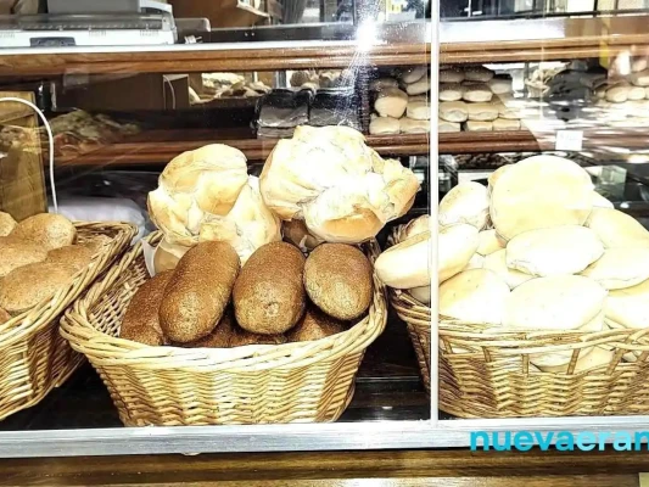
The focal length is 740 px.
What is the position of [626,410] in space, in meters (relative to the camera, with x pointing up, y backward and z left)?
(-0.23, -1.03, -0.42)

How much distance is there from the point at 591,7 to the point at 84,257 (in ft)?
5.86

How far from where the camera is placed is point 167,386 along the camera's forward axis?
0.99m

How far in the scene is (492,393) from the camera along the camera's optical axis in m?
1.01

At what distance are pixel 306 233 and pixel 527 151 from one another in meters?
1.14

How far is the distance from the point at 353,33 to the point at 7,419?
1286 millimetres

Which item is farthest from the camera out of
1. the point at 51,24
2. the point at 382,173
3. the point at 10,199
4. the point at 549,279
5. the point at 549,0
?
the point at 549,0

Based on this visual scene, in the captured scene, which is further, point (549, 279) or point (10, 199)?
point (10, 199)

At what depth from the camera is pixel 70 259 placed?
4.20 feet

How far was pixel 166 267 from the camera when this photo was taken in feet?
4.23

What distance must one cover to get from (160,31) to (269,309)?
1.25 meters

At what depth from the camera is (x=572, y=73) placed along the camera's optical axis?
218cm

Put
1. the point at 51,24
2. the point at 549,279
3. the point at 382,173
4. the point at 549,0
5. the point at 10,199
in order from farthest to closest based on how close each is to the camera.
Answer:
the point at 549,0 → the point at 51,24 → the point at 10,199 → the point at 382,173 → the point at 549,279

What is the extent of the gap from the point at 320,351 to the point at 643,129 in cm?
174

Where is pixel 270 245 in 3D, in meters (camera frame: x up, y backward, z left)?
(0.00, -1.19, 0.09)

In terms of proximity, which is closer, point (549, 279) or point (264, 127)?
point (549, 279)

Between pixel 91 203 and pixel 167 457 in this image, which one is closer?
pixel 167 457

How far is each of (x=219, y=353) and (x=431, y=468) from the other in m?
0.36

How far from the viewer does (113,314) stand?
1228 millimetres

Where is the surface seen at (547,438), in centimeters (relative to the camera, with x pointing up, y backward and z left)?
(-26, -100, -30)

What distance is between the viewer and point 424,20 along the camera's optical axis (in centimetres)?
181

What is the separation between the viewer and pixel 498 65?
2171 mm

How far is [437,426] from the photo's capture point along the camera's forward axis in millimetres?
1007
